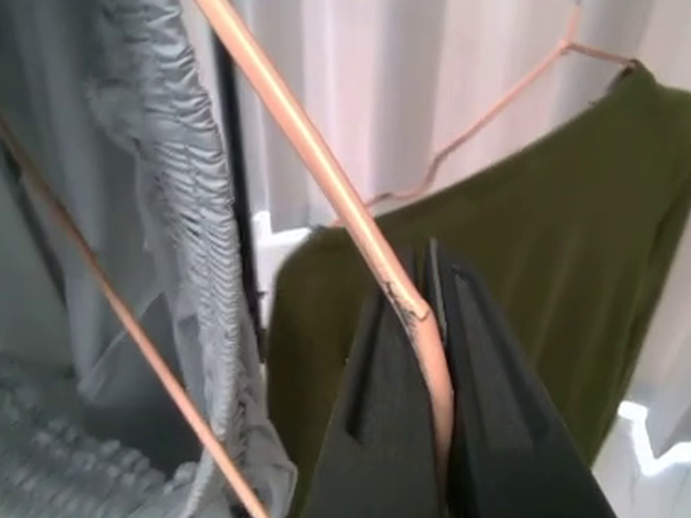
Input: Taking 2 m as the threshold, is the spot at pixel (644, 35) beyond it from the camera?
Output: nope
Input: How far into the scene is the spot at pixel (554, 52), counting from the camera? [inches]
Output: 42.7 in
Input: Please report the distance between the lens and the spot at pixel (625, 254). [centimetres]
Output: 56.1 cm
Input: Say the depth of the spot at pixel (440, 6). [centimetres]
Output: 121.0 cm
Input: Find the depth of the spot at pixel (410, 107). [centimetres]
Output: 135.5 cm
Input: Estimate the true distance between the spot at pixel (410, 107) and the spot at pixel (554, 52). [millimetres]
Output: 361 mm
